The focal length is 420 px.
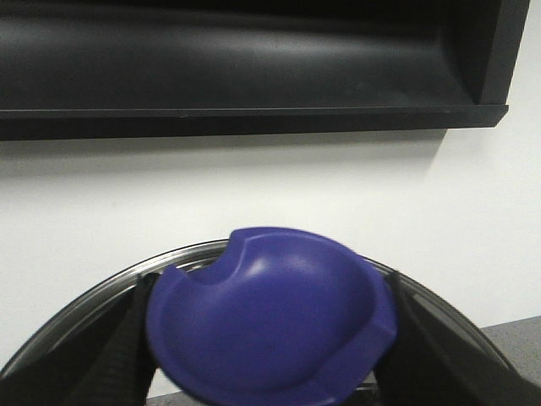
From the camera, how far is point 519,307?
61.4cm

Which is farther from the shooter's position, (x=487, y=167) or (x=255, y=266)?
(x=487, y=167)

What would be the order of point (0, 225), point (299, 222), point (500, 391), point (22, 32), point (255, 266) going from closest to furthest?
1. point (500, 391)
2. point (255, 266)
3. point (22, 32)
4. point (0, 225)
5. point (299, 222)

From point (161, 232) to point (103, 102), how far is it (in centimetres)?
14.7

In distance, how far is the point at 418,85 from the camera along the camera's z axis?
41.1 cm

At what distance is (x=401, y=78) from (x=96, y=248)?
1.099 feet

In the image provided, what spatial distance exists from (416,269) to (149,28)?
0.41 m

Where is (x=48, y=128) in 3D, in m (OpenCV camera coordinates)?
(-0.157, -0.040, 0.297)

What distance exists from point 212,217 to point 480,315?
0.42 m

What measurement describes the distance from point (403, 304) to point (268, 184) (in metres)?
0.34

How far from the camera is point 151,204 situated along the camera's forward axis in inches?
15.81

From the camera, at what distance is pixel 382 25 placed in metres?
0.41

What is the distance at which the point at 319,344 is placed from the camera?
101 millimetres

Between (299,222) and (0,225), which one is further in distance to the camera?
(299,222)

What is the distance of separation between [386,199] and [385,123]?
12.7 cm

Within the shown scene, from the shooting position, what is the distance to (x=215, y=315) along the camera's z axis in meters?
0.10

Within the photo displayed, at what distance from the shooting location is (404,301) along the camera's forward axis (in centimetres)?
9.4

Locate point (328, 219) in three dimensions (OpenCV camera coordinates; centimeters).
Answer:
(6.5, 3.8, 47.0)

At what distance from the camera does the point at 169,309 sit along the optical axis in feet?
0.31

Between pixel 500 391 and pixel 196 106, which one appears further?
pixel 196 106

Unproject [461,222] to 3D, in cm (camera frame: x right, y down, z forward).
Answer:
(24.1, 4.5, 53.2)

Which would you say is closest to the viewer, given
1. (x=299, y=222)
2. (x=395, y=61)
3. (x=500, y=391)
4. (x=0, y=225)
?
(x=500, y=391)

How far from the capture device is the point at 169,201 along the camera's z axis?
1.334 ft
